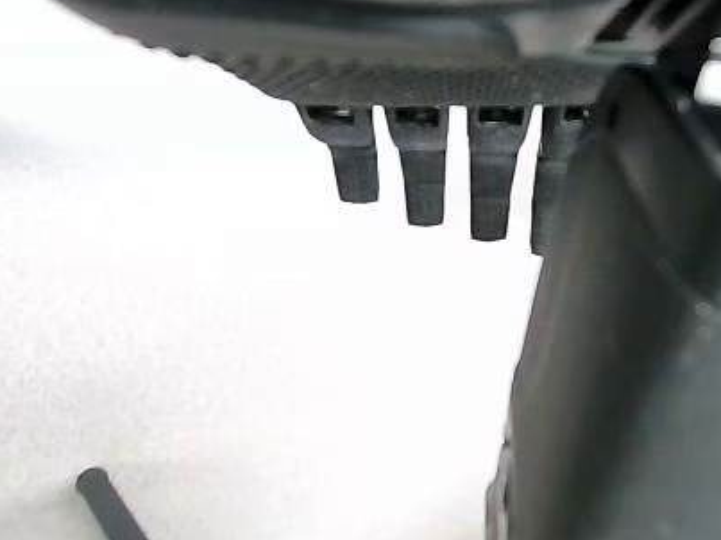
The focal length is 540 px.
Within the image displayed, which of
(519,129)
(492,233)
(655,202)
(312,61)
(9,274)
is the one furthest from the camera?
(9,274)

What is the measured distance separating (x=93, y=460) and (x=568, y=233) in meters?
0.745

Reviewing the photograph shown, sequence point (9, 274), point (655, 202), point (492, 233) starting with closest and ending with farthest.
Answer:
point (655, 202), point (492, 233), point (9, 274)

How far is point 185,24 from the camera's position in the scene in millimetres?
63

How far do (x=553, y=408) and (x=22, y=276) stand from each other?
65.8 cm

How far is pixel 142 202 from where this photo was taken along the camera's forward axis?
0.671 m

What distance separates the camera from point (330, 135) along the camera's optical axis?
0.127 metres

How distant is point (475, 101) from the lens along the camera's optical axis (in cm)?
8.2

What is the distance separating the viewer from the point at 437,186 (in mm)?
146

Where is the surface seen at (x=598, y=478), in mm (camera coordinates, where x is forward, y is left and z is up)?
(61, -29, -25)

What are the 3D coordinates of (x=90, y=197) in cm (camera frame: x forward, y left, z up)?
(63.8, 28.4, 7.8)

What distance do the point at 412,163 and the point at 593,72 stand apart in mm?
74

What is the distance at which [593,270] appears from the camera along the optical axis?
0.190ft

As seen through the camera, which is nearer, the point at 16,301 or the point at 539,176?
the point at 539,176

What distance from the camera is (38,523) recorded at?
0.665 meters

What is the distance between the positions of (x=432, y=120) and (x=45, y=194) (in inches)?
23.69

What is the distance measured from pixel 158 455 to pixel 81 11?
75.0 cm

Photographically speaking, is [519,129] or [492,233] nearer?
[519,129]

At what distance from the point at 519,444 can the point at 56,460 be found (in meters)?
0.714

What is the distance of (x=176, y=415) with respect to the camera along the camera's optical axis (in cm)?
74.0

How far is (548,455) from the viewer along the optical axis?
6.8 centimetres

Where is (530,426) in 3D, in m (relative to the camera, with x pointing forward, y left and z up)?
(0.072, -0.024, -0.022)

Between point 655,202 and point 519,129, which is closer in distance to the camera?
point 655,202
